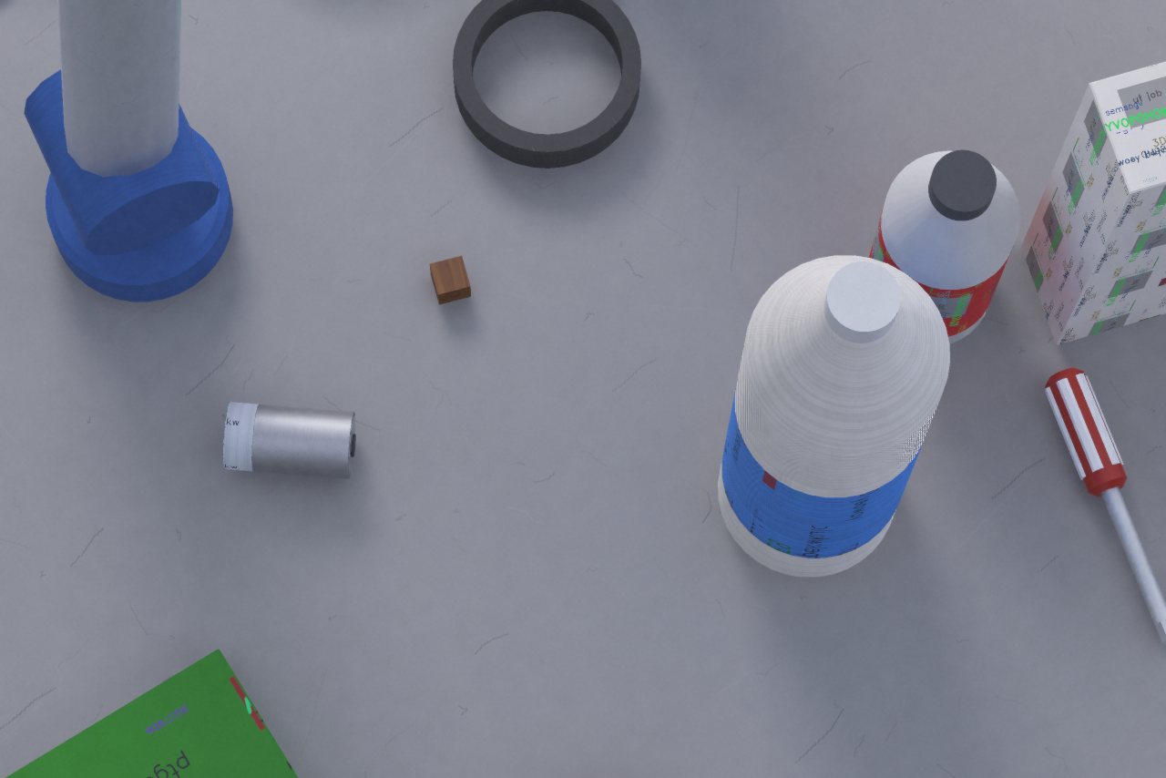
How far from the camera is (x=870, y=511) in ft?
5.240

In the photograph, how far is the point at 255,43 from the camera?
5.833 feet

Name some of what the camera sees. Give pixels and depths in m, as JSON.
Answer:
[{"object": "bottle", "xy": [950, 232], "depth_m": 1.614}, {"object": "battery", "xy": [289, 440], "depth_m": 1.686}]

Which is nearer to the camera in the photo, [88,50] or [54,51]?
[88,50]

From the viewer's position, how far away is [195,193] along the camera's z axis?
1.643 meters

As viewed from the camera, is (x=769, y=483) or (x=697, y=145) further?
(x=697, y=145)

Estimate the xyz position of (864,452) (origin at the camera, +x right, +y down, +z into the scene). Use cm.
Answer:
(12.0, 2.7, 148.3)

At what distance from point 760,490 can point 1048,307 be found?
0.221 meters

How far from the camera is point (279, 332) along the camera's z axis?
1.735 metres

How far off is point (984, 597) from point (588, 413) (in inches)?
8.41

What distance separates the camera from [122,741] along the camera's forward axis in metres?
1.649

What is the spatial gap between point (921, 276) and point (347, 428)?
28.6 cm

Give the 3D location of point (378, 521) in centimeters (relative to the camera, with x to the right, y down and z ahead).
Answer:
(-10.0, 6.5, 170.8)

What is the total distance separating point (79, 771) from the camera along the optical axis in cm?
164.5

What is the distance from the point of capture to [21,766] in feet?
5.487

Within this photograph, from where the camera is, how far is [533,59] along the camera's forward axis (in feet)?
5.831

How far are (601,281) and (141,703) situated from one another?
0.311m

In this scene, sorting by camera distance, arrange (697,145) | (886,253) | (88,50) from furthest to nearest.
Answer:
1. (697,145)
2. (886,253)
3. (88,50)
